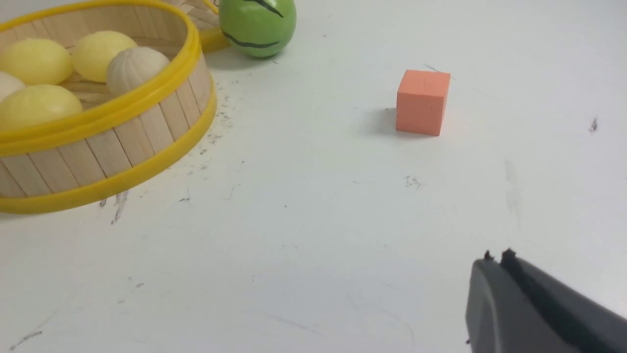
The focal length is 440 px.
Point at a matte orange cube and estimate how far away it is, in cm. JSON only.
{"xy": [423, 89], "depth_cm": 32.8}
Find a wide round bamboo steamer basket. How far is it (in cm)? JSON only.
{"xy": [77, 158], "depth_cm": 29.7}
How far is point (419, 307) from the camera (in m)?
0.241
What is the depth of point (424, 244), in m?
0.272
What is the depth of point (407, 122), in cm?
34.5
